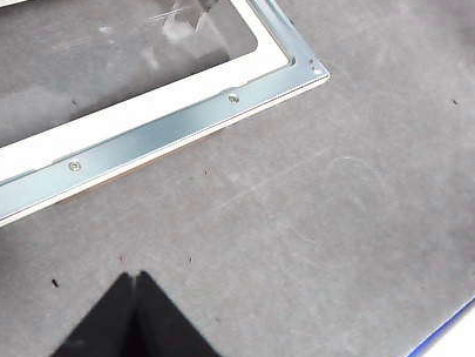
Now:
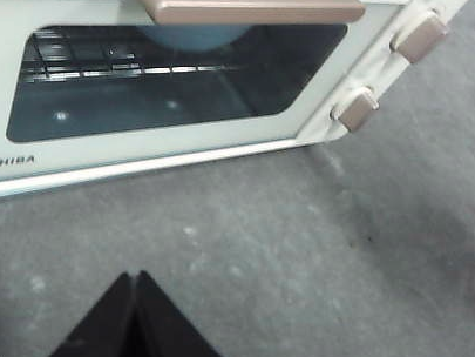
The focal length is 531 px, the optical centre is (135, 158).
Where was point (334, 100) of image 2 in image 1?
out of view
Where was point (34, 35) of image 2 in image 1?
out of view
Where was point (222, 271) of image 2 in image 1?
[139, 66]
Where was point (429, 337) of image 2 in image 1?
[341, 107]
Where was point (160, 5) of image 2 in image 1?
out of view
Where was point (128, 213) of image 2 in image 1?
[38, 17]
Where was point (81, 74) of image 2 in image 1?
out of view
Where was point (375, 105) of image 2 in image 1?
out of view
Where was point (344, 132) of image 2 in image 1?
out of view
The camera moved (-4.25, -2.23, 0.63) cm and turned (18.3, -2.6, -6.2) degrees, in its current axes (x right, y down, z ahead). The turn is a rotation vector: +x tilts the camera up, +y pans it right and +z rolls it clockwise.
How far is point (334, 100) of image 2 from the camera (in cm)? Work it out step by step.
Match in image 1: out of view, so can't triangulate
Estimated depth ≈ 43.3 cm
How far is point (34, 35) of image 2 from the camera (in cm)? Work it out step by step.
Match in image 1: out of view, so can't triangulate
Estimated depth ≈ 26.7 cm
